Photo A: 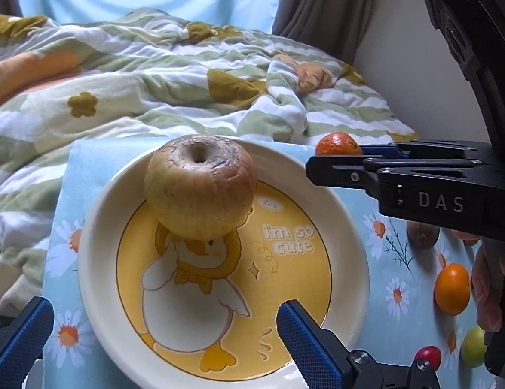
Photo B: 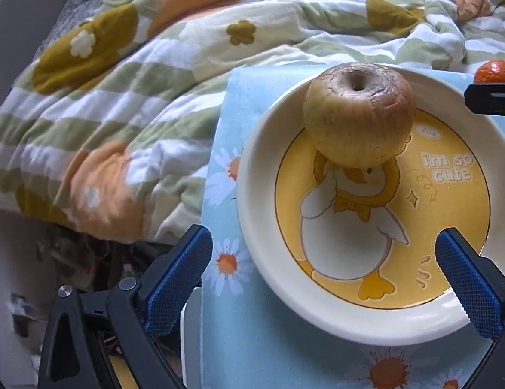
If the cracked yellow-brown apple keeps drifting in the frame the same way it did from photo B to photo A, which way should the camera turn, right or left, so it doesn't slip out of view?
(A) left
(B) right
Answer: (A)
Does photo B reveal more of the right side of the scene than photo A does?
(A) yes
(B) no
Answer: (B)
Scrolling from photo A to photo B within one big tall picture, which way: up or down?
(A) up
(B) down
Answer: (B)
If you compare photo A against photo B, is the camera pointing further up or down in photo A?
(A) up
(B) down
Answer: (A)
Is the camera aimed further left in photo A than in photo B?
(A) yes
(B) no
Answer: (B)
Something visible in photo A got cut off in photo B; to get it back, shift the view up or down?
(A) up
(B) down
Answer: (A)
